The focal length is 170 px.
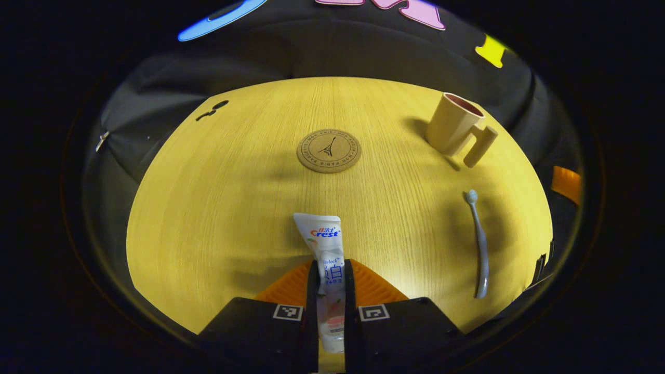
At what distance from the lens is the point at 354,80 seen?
391 millimetres

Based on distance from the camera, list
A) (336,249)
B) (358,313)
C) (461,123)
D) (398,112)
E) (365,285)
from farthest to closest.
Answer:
1. (398,112)
2. (461,123)
3. (336,249)
4. (365,285)
5. (358,313)

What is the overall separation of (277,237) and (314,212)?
0.05 metres

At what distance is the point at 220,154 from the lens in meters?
0.23

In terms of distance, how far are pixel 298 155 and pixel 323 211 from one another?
10.1 centimetres

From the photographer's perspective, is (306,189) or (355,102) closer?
(306,189)

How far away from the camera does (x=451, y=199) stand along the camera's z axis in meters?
0.19

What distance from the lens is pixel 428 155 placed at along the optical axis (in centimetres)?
23.6

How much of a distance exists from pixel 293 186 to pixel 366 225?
0.10 m

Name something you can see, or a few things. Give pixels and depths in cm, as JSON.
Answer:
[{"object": "tabletop", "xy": [234, 197], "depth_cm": 19.2}, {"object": "cup", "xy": [453, 130], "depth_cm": 18.9}]

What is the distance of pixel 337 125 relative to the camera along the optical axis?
26.6 centimetres

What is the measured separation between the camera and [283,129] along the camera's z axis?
262 millimetres

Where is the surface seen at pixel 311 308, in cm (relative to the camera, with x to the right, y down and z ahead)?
(-1.1, 7.3, 6.9)

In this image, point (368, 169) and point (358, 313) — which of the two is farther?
point (368, 169)

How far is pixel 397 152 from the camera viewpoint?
9.25 inches

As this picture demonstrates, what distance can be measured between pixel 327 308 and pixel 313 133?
0.26 meters

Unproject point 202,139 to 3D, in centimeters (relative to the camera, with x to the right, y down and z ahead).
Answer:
(-27.6, -12.4, 25.9)

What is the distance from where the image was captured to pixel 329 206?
0.615 feet
